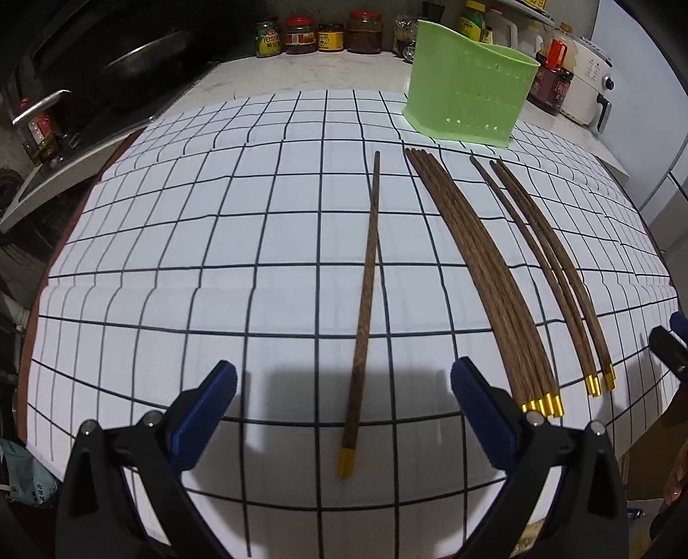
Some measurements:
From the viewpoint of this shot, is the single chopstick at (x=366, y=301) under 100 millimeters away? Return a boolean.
false

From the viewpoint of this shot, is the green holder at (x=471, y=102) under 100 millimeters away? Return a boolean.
false

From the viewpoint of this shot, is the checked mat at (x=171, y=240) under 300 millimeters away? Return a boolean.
true

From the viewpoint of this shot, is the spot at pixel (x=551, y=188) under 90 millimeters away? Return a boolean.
false

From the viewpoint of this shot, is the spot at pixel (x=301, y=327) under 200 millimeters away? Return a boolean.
true

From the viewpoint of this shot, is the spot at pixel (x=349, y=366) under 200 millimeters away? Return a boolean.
true

